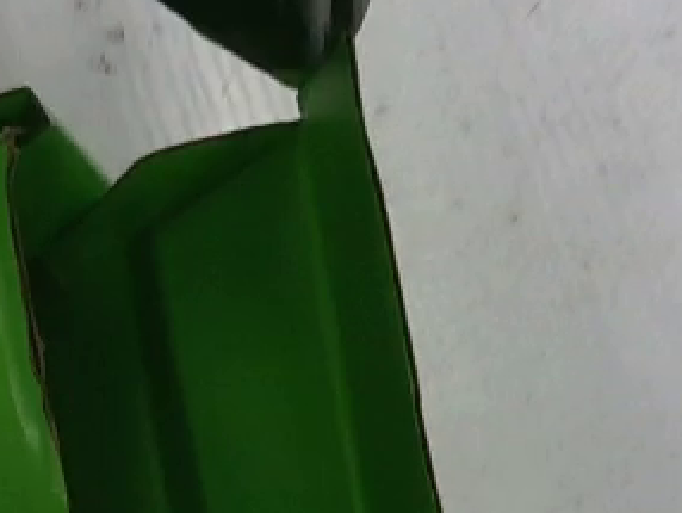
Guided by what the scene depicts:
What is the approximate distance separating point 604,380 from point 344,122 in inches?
4.98

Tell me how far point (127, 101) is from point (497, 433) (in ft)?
0.366

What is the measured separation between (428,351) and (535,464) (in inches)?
1.37

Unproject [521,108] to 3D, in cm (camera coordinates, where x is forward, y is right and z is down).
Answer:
(22.8, 4.1, -3.4)

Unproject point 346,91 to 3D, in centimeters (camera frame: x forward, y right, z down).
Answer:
(11.7, 0.0, -2.0)

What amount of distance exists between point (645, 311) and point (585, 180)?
1.30 inches

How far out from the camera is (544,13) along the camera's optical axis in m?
0.232

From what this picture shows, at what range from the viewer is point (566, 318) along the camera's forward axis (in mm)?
221

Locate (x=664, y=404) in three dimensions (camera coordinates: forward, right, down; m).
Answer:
(0.222, 0.073, 0.034)

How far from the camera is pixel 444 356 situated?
21.5 centimetres

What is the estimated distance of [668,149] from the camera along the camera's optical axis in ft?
0.763

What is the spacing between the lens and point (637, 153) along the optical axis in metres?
0.231

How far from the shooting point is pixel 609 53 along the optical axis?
23.4 centimetres

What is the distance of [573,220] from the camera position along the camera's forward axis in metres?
0.225

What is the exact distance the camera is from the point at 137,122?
0.690 ft

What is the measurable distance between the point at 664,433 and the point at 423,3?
113 millimetres

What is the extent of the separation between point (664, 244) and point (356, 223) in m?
0.130

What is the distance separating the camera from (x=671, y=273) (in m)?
0.228
